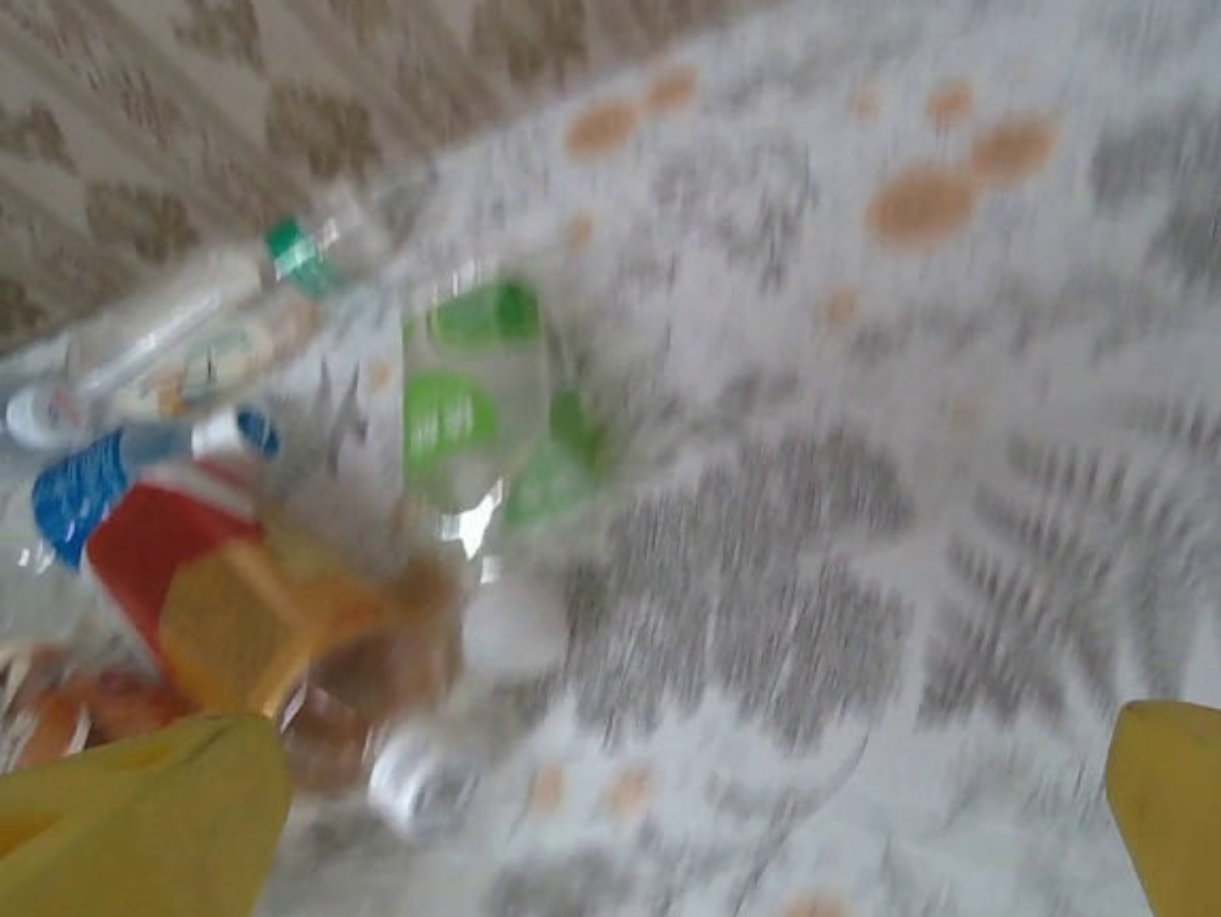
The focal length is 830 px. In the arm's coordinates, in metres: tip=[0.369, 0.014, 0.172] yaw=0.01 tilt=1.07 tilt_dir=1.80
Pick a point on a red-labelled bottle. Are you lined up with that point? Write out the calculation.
Red-labelled bottle: at (173, 556)
Spot straight below the gripper: (921, 871)
Gap right in the picture ≈ -0.227 m
Gap up in the picture ≈ 0.102 m
Picture right, in the arm's axes = (cos(yaw), sin(yaw)) = (cos(0.01), sin(0.01)) = (1.000, 0.010)
Picture up, in the arm's axes = (-sin(yaw), cos(yaw)) = (-0.010, 1.000)
Move = gap right * picture right + gap up * picture up = -0.227 * (1.000, 0.010) + 0.102 * (-0.010, 1.000) = (-0.228, 0.100) m
Target = tip + move = (0.369, 0.014) + (-0.228, 0.100) = (0.141, 0.114) m
Distance to move = sqrt((-0.228)^2 + 0.100^2) = 0.249 m
Lined up (within 0.02 m)? 0.249 >= 0.02, so no
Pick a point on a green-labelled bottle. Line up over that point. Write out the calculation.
Green-labelled bottle: at (481, 418)
Spot straight below the gripper: (921, 871)
Gap right in the picture ≈ -0.111 m
Gap up in the picture ≈ 0.134 m
Picture right, in the arm's axes = (cos(yaw), sin(yaw)) = (cos(0.01), sin(0.01)) = (1.000, 0.010)
Picture up, in the arm's axes = (-sin(yaw), cos(yaw)) = (-0.010, 1.000)
Move = gap right * picture right + gap up * picture up = -0.111 * (1.000, 0.010) + 0.134 * (-0.010, 1.000) = (-0.112, 0.133) m
Target = tip + move = (0.369, 0.014) + (-0.112, 0.133) = (0.257, 0.147) m
Distance to move = sqrt((-0.112)^2 + 0.133^2) = 0.174 m
Lined up already (within 0.02 m)? 0.174 >= 0.02, so no
